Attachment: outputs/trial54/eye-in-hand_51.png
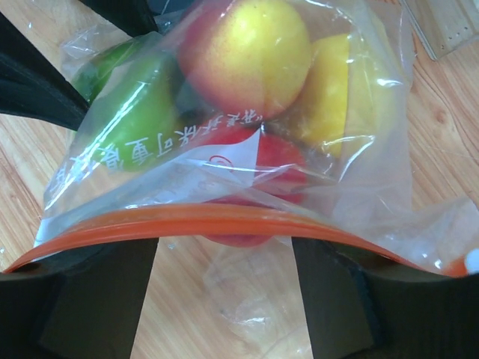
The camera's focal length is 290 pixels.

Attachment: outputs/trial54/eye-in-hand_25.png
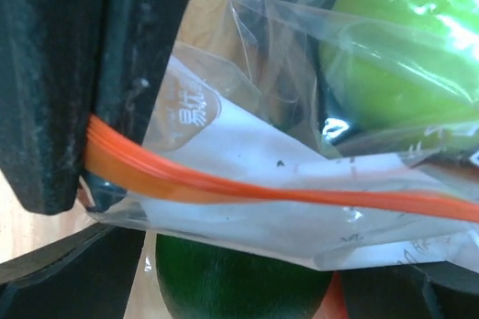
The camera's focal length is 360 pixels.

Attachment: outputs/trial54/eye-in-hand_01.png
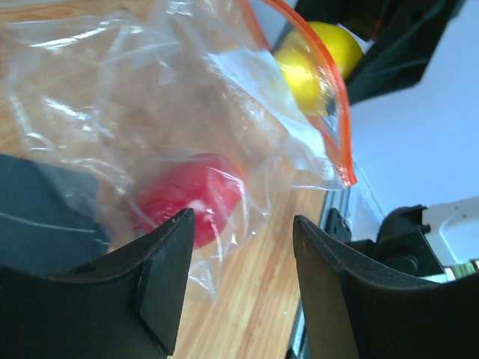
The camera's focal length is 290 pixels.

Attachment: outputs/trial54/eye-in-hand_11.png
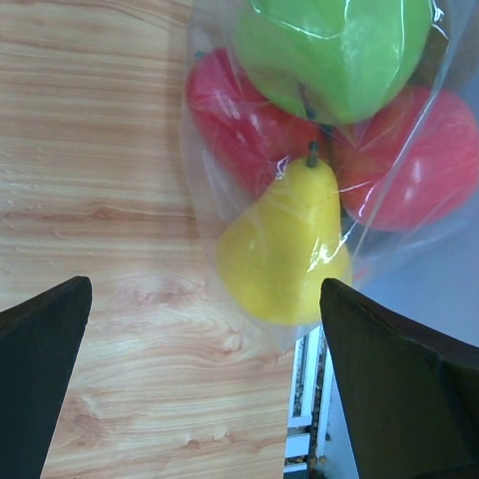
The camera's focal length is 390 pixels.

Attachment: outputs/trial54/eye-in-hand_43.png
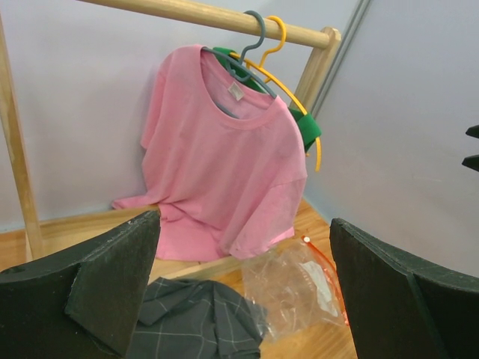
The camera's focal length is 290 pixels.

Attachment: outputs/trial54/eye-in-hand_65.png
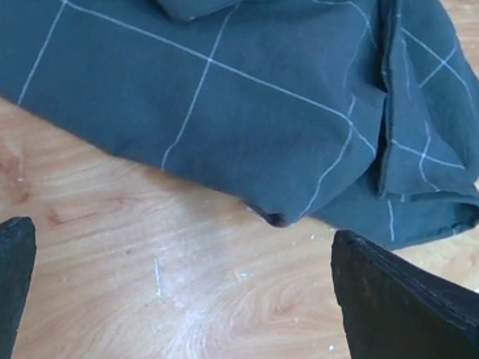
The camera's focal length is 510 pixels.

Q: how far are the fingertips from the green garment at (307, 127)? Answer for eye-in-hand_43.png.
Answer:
Roughly 390 millimeters.
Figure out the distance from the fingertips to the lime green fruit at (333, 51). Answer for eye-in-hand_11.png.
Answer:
About 98 millimeters straight-line.
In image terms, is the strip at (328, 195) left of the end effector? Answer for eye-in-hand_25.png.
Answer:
No
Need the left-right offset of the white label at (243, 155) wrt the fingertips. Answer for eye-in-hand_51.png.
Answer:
It's 9 millimeters to the right.
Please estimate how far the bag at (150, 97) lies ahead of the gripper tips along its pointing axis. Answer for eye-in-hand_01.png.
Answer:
Something like 154 millimeters.
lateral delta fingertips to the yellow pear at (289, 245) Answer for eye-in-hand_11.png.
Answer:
39 millimeters to the right, more or less.
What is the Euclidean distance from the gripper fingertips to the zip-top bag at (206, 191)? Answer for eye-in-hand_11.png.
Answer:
Close to 125 millimeters.
